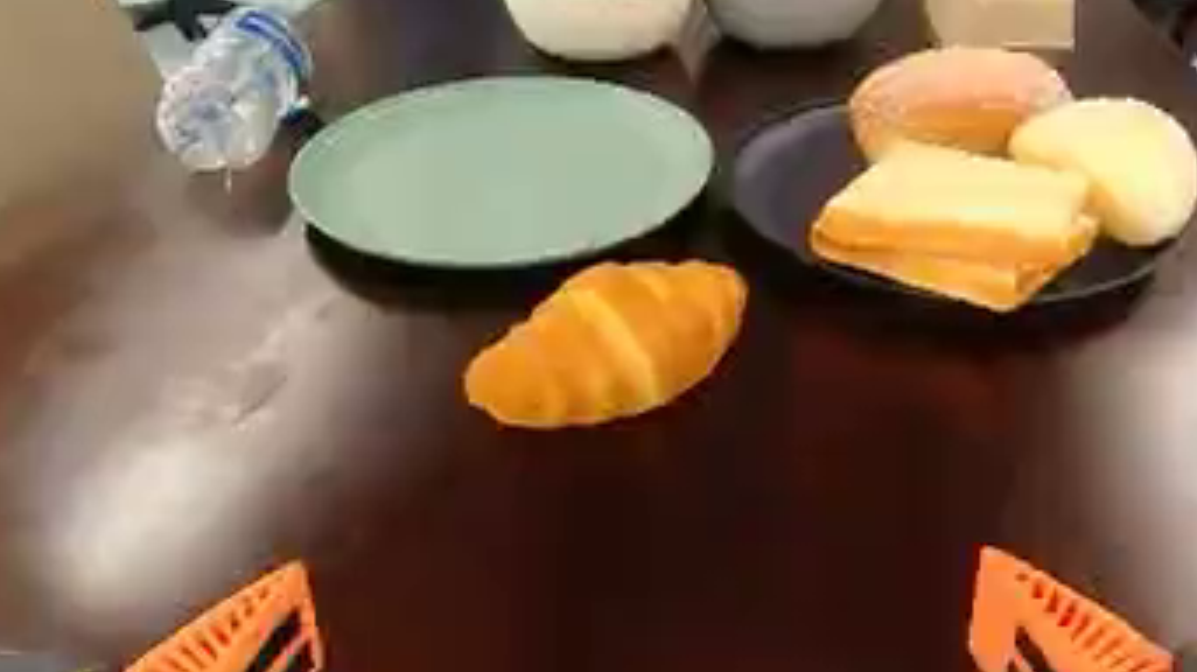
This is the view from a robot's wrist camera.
Query: Actual length of the orange-brown croissant, please.
Result: Around 11.6 centimeters.
Query: how wide would u say the orange-brown croissant is
Result: Around 6.4 centimeters.
Query: Which sits closer to the camera, the table or the empty green plate at pixel [502, 169], in this frame?
Result: The table.
Query: Out of the sandwich and the black plate at pixel [789, 180], which one is the farther away?
Result: The black plate.
Query: Judging from the image, how far is the empty green plate at pixel [502, 169] from the orange-brown croissant?
Result: Around 24.1 centimeters.
Query: Which is farther away in this picture, the small box or the orange-brown croissant?
Result: The small box.
